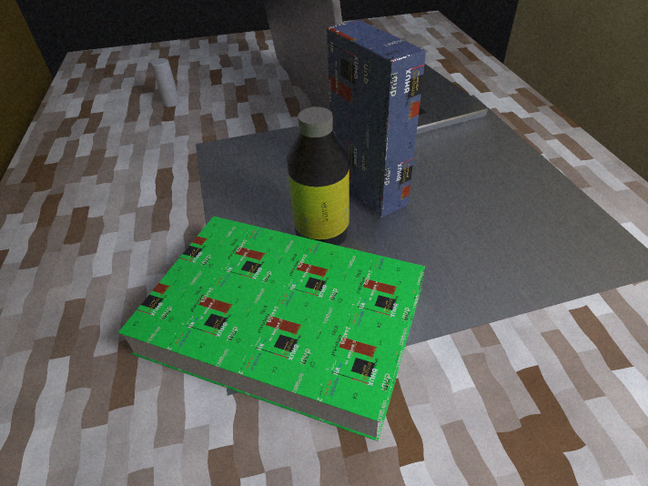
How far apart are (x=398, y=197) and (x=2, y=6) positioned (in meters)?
0.768

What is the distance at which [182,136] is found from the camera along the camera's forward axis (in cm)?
63.3

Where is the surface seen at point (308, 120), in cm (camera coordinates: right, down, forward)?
(-1.4, -10.5, 38.0)

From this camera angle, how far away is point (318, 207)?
42.2 cm

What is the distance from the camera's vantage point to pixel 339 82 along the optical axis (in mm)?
452

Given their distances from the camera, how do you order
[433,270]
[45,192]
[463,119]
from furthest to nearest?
[463,119]
[45,192]
[433,270]

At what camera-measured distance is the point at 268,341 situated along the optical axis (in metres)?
0.349

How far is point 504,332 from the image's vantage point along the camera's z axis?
38.4 centimetres

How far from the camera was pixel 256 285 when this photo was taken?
1.278ft

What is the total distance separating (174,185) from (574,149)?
1.682 feet

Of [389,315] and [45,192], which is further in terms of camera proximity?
[45,192]

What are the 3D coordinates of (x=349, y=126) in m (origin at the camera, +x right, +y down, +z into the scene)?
(0.027, -0.123, 0.472)

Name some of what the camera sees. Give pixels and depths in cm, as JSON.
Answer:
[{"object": "bottle", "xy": [318, 179], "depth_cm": 39.9}, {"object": "book", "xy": [283, 321], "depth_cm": 36.1}, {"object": "box", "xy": [375, 109], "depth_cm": 41.8}, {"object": "cylinder", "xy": [166, 82], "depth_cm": 66.8}]

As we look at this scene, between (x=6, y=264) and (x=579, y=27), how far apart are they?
0.994 metres

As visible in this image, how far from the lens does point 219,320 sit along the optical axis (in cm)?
36.5

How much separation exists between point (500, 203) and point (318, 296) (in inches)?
10.05

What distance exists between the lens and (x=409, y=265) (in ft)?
1.308

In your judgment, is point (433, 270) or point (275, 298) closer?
point (275, 298)
